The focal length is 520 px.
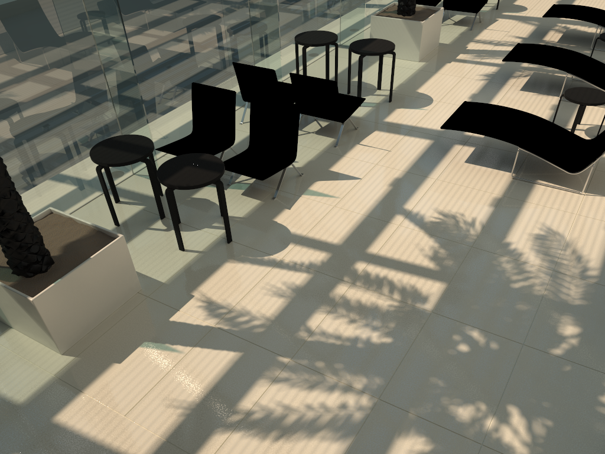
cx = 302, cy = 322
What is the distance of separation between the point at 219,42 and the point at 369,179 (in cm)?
304

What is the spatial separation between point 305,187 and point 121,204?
2.24 m

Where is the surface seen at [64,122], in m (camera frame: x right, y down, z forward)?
(-2.60, -2.19, 5.64)

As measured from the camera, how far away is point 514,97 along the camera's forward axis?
8.06 metres

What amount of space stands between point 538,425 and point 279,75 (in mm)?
6510

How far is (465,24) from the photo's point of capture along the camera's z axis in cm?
1080

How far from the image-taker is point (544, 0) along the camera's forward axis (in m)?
11.9

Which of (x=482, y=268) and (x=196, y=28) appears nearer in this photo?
(x=482, y=268)

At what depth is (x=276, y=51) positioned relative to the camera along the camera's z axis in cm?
772

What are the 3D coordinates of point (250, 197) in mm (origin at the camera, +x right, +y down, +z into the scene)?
(-627, -1523, 6243)

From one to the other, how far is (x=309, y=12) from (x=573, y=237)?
6.22 m

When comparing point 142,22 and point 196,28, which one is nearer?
point 142,22

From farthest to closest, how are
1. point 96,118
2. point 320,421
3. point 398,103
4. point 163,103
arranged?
point 398,103
point 163,103
point 96,118
point 320,421

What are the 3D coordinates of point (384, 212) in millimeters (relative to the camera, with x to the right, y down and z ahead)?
(939, -1266, 5910)

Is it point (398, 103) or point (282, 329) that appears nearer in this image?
point (282, 329)

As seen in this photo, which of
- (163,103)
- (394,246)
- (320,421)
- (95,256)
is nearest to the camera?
(320,421)

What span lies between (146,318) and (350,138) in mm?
4130

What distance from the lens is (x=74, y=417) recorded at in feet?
13.2

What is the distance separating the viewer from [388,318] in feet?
15.4

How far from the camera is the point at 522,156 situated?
6.73 meters

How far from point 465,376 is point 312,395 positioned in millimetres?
1261

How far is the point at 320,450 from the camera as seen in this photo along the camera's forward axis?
3.74 m

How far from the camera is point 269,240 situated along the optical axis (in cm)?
559
